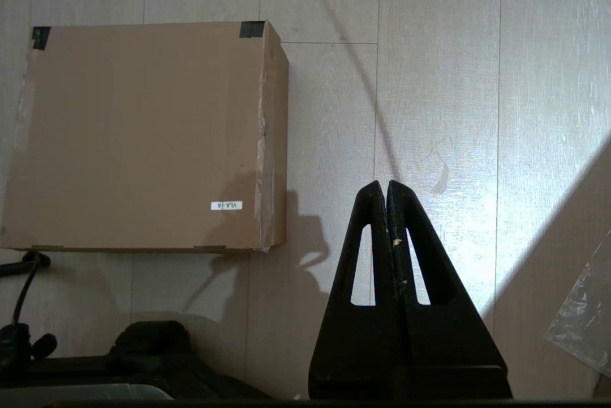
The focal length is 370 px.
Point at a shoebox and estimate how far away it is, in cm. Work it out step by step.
Pixel: (140, 136)
Edges: (143, 252), (144, 25)
Size in the image = sqrt((144 - 143)**2 + (252 - 25)**2) = 227 px
True size ~ 30.7 cm
Distance from the camera = focal length * true size / size in the image = 370 * 30.7 / 227 = 50.0 cm
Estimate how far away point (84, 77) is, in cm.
48.9
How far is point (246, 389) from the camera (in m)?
0.565
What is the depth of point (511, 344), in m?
0.600
